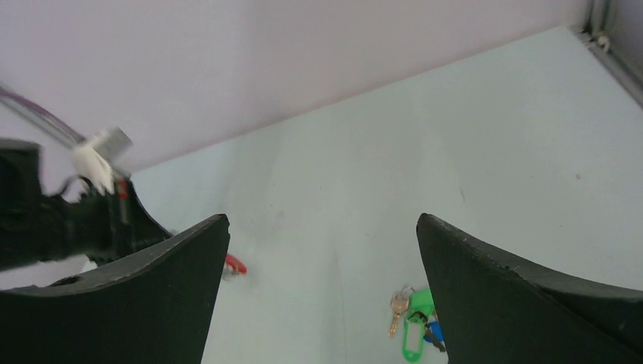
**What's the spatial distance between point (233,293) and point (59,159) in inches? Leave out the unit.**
25.8

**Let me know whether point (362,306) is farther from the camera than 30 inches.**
no

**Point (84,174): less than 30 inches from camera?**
yes

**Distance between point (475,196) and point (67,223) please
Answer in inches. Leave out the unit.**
19.1

